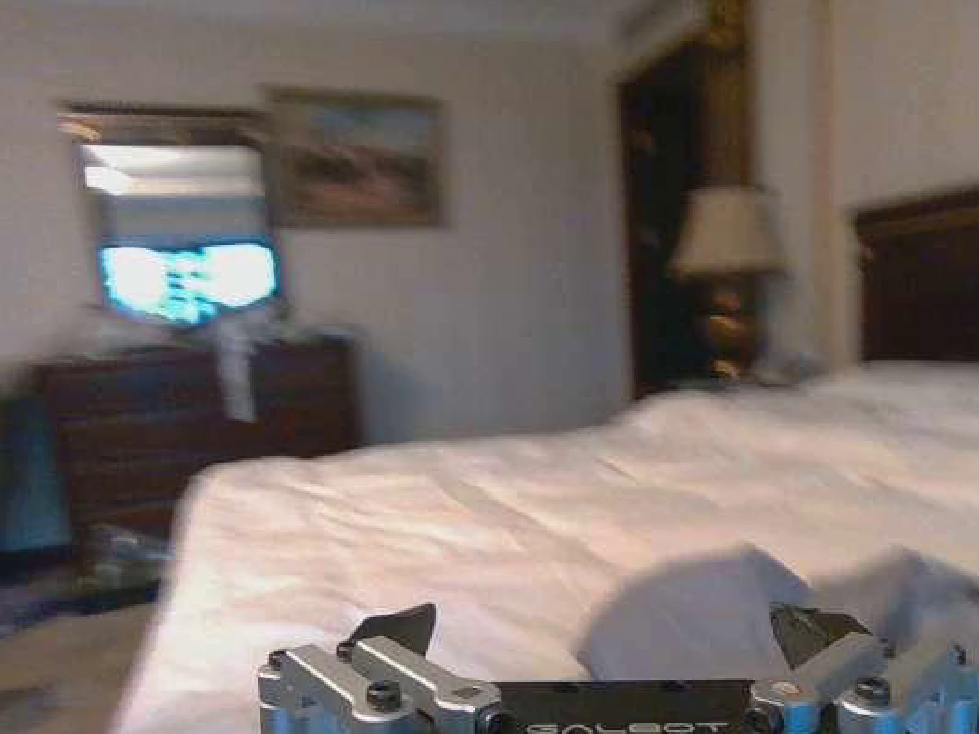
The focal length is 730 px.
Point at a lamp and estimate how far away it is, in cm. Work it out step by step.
Location: (729, 247)
Edges: (706, 337), (746, 188)
Span in the image = √((746 − 706)² + (337 − 188)²) = 154 px
Physical span ≈ 57.6 cm
Distance = focal length × physical span ÷ span in the image = 730 × 57.6 ÷ 154 = 273.0 cm
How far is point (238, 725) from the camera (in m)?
0.575
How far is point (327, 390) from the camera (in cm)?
309.9
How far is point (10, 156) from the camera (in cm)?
293.4
